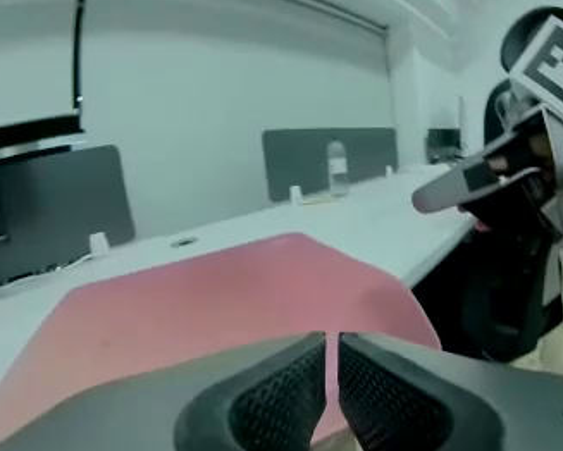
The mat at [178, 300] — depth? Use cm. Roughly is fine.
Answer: The camera is 32 centimeters from the mat at [178, 300].
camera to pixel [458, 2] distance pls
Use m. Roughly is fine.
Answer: Depth: 1.35 meters.
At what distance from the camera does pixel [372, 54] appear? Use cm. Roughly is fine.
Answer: Looks like 140 centimeters.
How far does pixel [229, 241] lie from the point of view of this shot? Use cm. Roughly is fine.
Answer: Roughly 55 centimeters from the viewpoint.
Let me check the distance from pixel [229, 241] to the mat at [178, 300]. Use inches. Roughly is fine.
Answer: Around 9 inches, point to point.
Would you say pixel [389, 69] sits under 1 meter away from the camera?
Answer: Nope
